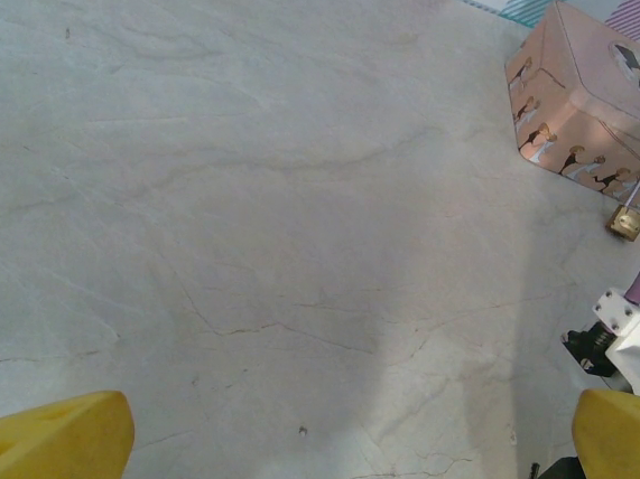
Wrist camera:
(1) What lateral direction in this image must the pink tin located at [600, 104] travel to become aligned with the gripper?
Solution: left
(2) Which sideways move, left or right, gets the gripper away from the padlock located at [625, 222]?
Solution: left
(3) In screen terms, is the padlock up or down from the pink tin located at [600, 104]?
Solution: down
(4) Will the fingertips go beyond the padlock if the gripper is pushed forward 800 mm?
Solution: yep
